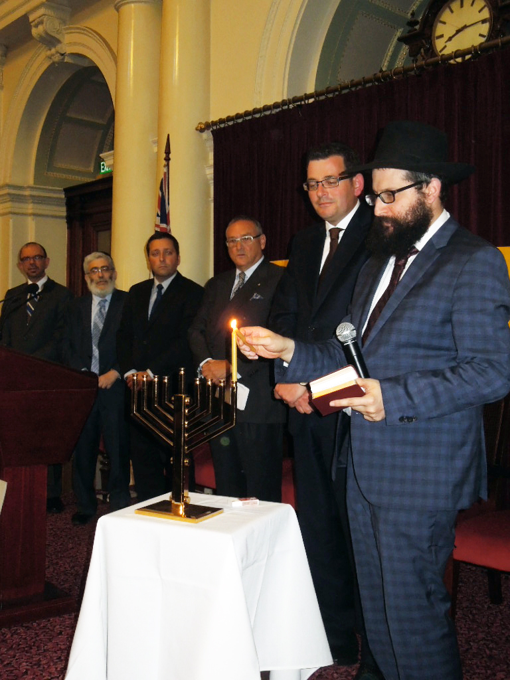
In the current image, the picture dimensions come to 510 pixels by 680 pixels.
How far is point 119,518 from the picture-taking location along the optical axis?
1.90 meters

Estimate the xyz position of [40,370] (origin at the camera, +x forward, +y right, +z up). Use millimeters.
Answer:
(2811, -884, -127)

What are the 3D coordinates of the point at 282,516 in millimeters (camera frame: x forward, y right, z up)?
(1998, 81, -519)

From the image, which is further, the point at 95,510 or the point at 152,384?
the point at 95,510

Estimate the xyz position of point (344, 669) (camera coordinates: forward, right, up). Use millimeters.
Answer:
(2404, 318, -1165)

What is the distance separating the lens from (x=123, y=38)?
5676mm

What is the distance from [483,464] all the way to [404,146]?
34.8 inches

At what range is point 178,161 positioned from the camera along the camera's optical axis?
511 cm

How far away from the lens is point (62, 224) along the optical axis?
8398mm

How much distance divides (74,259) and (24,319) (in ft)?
11.9

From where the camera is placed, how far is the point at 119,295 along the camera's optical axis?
14.8ft

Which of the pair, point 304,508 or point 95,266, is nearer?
point 304,508

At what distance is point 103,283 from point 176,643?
304 centimetres

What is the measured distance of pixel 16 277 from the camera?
802 centimetres

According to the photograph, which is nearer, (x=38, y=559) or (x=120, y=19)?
(x=38, y=559)

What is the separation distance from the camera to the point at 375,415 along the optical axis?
1670 mm

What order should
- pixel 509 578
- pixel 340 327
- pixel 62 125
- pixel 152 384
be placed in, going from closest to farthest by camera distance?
pixel 340 327 → pixel 152 384 → pixel 509 578 → pixel 62 125

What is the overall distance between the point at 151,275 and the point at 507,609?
11.8 ft

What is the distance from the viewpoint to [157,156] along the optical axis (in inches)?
210

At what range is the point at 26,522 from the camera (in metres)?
2.84

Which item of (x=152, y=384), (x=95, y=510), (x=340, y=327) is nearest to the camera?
(x=340, y=327)

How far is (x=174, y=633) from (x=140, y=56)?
196 inches

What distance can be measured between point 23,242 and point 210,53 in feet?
12.8
